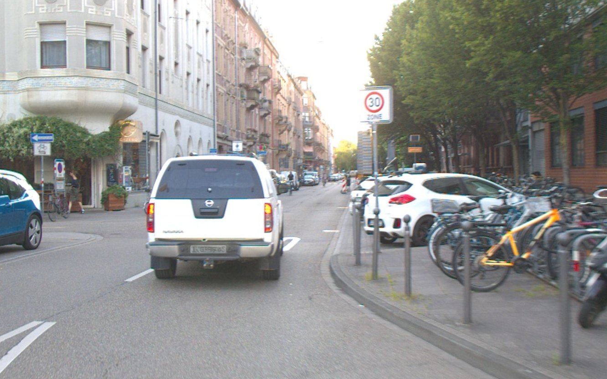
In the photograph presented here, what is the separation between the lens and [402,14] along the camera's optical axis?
4588cm

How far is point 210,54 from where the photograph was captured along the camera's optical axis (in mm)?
51613

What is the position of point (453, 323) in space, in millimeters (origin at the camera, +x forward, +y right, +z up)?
(7102, 1433, -1219)

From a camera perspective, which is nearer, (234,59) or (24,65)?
(24,65)

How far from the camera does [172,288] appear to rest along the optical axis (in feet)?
32.8

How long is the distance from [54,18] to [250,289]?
22.0m

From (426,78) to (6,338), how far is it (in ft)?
100

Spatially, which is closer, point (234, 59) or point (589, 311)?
point (589, 311)

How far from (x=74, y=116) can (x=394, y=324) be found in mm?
23924

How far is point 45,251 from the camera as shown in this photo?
579 inches

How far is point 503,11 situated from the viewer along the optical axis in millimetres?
20811

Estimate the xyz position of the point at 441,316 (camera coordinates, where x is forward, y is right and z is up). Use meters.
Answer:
(7.49, 1.39, -1.23)

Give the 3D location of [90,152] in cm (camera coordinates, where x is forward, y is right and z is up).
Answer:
(2874, -844, 142)

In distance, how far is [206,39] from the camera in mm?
51111

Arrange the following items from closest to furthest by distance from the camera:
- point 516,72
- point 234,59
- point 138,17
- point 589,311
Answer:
1. point 589,311
2. point 516,72
3. point 138,17
4. point 234,59

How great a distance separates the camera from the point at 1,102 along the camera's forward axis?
96.4ft

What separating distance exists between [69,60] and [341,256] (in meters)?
19.1

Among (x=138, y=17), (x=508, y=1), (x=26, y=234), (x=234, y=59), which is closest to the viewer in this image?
(x=26, y=234)

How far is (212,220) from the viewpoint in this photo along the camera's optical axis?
31.6 feet

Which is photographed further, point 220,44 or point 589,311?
point 220,44

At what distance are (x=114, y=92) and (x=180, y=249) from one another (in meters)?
21.2

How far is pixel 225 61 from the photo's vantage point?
5761cm

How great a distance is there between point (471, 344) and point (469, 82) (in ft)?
97.1
